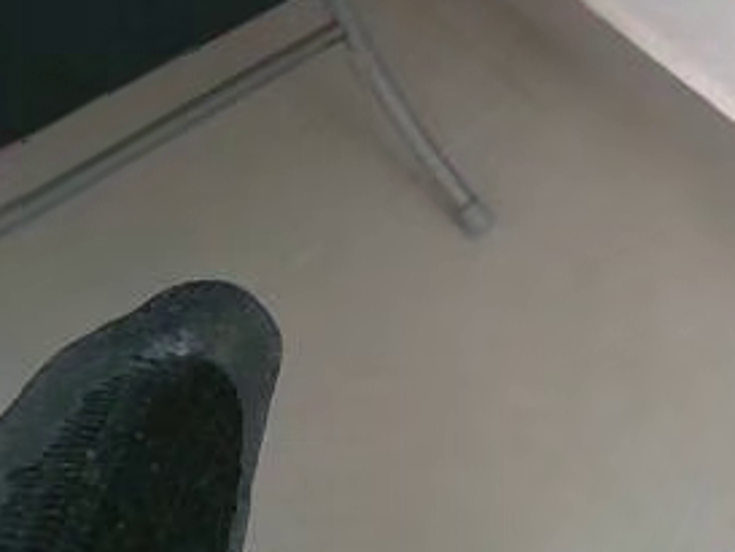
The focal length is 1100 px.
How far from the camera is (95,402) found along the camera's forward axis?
80mm

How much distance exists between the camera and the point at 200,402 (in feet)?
0.28

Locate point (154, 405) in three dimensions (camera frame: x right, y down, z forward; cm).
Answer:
(-1.4, 0.9, 8.0)

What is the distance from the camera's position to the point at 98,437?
0.252ft

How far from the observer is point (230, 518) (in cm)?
9.0

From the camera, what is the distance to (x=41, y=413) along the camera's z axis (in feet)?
0.26

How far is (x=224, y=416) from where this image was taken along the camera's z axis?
0.287ft

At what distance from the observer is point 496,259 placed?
100.7 cm

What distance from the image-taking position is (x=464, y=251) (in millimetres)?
1006

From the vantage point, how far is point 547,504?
92.2 cm
